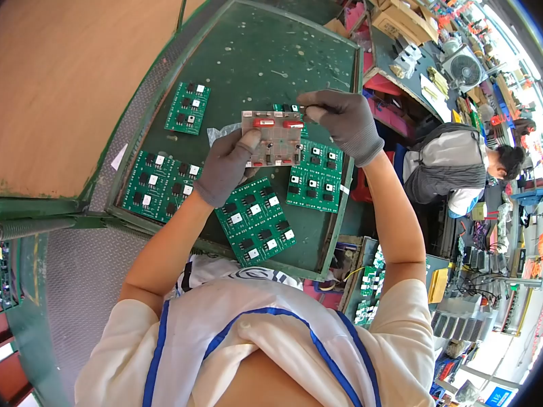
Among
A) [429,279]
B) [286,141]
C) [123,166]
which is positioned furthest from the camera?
[429,279]

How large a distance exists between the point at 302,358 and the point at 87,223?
470mm

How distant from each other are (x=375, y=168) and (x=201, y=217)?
0.845ft

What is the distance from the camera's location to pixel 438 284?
0.799 m

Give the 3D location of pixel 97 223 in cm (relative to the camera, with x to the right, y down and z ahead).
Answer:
(-38.8, 4.6, 35.3)

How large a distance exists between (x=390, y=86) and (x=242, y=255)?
156.6 cm

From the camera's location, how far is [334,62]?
0.567 meters

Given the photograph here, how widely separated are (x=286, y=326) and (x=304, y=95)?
297mm

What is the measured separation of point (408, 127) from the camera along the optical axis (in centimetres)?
128.2

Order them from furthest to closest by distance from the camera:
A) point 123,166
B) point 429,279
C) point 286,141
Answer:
point 429,279 > point 123,166 > point 286,141

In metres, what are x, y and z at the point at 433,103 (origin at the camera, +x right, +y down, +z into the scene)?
(1.073, -0.640, 0.956)

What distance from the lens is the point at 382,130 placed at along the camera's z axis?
1.342m

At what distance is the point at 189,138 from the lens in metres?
0.437

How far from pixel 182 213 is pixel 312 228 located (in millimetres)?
316

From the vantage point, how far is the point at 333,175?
49.8cm

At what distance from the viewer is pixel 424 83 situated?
3.335 ft

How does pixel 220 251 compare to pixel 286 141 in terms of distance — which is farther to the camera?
pixel 220 251

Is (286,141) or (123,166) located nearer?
(286,141)

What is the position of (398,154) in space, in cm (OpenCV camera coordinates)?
(79.4, -29.6, 111.7)

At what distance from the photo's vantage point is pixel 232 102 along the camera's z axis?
0.475 metres

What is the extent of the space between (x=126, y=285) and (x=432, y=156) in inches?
51.09

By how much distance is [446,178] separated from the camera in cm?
77.8
